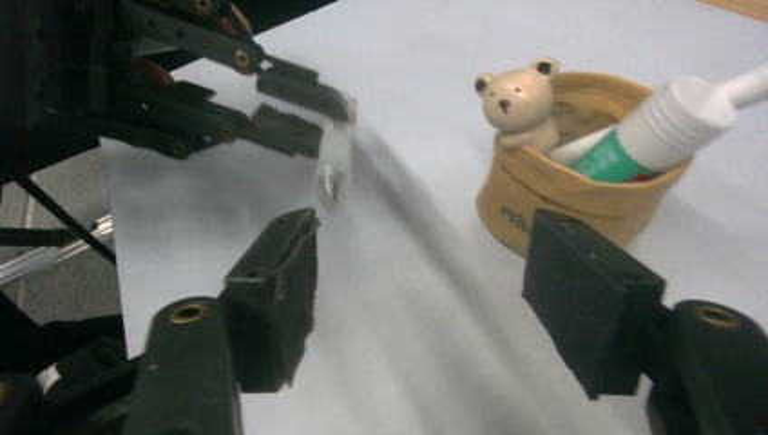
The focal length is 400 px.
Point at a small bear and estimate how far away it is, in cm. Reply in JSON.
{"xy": [515, 91], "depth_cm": 15.1}
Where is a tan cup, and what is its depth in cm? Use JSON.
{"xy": [529, 185], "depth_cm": 17.2}
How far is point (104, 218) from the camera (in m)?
1.160
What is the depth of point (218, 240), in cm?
26.6
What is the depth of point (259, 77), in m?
0.162
